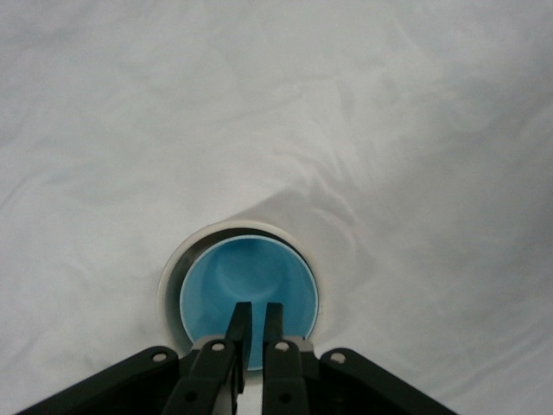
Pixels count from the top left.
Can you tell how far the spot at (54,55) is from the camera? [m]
Maybe 0.247 meters.
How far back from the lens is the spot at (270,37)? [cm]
It's roughly 24.9 centimeters from the lens.
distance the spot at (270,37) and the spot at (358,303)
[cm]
Around 21.7 centimeters, point to point.
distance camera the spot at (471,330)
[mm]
Close to 273 millimeters.
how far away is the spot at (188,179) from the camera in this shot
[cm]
Roughly 25.9 centimeters.
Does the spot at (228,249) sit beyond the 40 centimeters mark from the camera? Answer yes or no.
no
